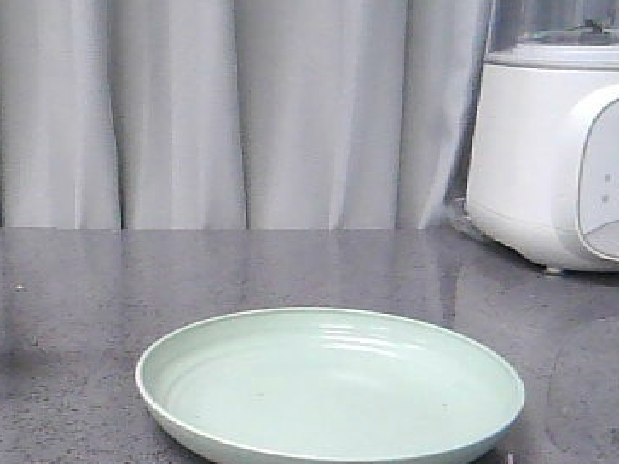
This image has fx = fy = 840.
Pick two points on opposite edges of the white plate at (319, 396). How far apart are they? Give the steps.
Real span ≈ 18.5 cm
Opposite edges: (137, 384), (518, 411)
Span in pixels = √((518 − 137)² + (411 − 384)²) = 382 px
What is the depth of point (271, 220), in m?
0.88
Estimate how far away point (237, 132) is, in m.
0.83
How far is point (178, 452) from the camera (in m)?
0.41
